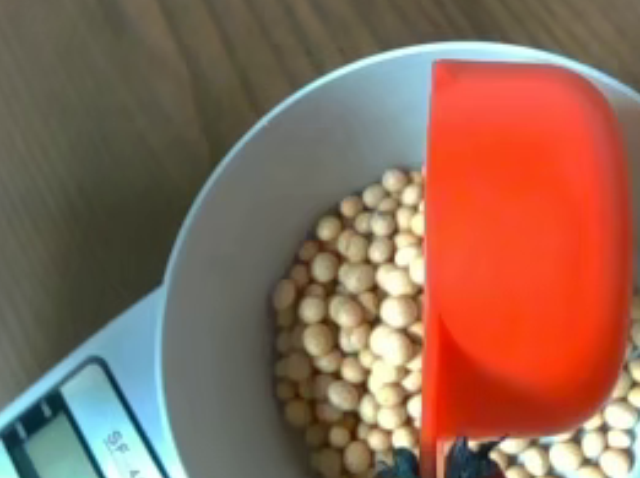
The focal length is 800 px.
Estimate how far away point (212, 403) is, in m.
0.169
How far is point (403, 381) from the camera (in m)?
0.182
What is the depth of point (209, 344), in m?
0.174
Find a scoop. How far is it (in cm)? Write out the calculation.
Pixel: (528, 172)
Edges: (525, 434), (531, 63)
Size in pixels = sqrt((531 - 525)^2 + (434 - 63)^2) = 371 px
True size ≈ 5.0 cm
Depth = focal length * true size / size in pixels = 800 * 5.0 / 371 = 10.8 cm
